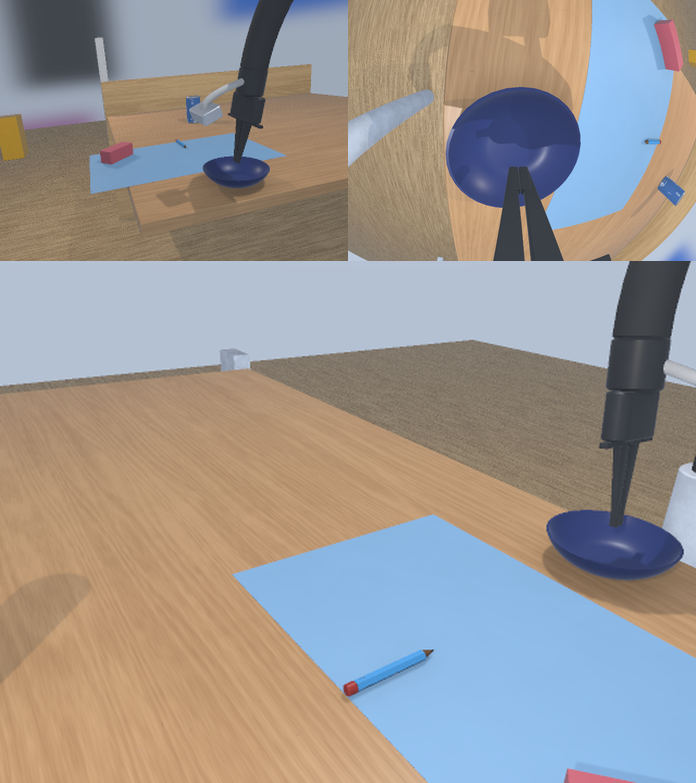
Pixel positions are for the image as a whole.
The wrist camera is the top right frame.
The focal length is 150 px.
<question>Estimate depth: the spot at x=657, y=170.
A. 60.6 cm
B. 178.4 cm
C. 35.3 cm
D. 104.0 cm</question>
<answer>C</answer>
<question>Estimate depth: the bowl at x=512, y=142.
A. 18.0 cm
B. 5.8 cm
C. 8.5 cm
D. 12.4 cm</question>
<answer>A</answer>
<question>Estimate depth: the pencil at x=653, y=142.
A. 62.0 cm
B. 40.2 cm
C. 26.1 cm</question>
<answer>C</answer>
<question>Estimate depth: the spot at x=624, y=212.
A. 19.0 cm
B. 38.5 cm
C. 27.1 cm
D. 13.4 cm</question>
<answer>B</answer>
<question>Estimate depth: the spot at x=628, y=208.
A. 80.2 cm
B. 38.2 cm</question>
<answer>B</answer>
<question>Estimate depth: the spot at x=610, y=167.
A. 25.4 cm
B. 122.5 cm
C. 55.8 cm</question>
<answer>A</answer>
